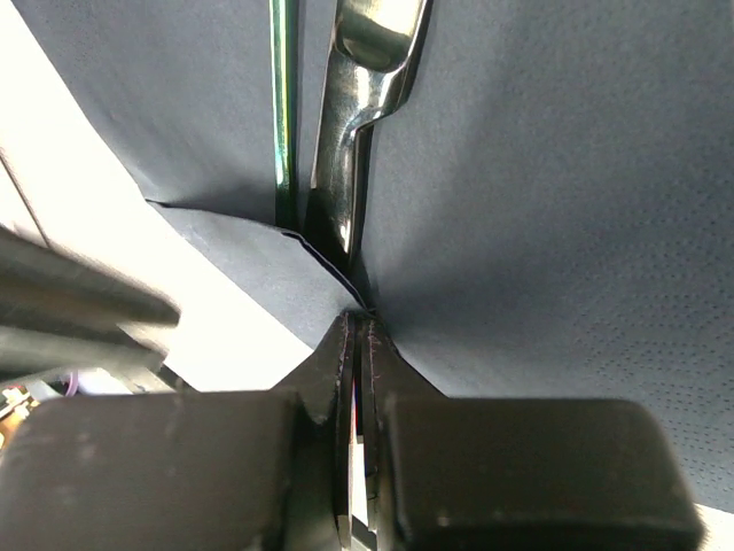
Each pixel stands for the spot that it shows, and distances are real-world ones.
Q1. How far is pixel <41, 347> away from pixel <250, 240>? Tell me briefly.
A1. Straight line: 6.8 cm.

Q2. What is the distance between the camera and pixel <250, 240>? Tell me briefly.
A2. I'd say 15.6 cm.

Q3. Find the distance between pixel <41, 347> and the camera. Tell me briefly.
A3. Approximately 12.7 cm.

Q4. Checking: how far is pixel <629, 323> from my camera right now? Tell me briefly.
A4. It's roughly 9.7 cm from the lens.

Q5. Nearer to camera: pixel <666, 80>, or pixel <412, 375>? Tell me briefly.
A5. Pixel <666, 80> sits closer.

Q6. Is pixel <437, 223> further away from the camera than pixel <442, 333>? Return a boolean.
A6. false

